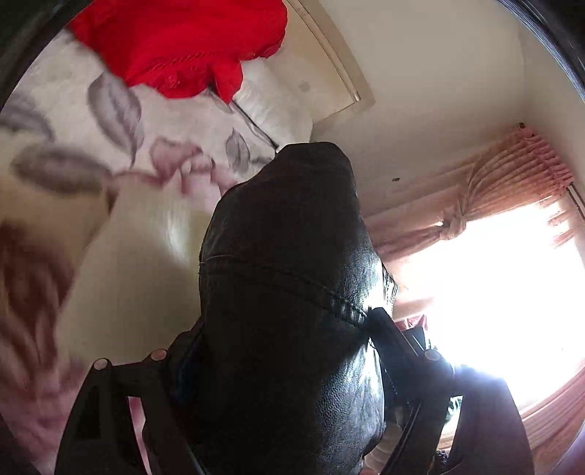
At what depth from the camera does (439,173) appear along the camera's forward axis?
4.048 feet

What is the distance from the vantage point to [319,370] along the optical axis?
0.262 ft

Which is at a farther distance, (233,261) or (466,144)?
(466,144)

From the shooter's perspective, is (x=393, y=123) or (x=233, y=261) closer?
(x=233, y=261)

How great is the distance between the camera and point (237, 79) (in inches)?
21.38

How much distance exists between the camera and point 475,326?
1036mm

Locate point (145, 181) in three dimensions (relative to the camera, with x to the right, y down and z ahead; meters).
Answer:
(-0.249, -0.109, 0.309)

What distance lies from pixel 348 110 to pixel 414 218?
71.4 centimetres

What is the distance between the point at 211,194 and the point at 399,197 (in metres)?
1.260

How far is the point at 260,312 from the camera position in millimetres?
89

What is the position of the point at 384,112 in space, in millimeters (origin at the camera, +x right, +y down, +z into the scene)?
(510, -739, 1009)

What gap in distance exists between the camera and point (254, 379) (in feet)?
0.247

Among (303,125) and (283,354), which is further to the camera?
(303,125)

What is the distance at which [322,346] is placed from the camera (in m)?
0.085

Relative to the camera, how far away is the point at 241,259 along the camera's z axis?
0.329 ft

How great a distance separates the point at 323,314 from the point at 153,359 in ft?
0.253

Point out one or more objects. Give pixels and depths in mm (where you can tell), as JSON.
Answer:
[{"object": "tied-back pink curtain", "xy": [505, 186]}, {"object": "black leather jacket", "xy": [289, 292], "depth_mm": 91}, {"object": "red garment", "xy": [183, 44]}, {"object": "plush blanket", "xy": [58, 222]}]

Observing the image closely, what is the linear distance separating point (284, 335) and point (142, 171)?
1.233 feet
